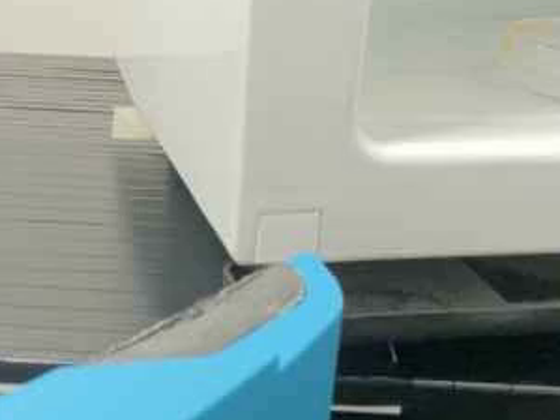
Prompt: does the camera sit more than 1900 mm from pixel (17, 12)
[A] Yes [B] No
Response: B

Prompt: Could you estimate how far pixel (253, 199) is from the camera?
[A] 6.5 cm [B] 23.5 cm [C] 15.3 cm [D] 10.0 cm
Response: B

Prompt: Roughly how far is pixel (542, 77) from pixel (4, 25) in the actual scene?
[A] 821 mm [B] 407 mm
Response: A

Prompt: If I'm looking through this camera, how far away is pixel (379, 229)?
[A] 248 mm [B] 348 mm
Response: A

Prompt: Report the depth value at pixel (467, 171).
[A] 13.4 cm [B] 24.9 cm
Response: B

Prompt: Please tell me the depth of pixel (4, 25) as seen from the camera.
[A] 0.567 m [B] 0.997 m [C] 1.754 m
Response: B

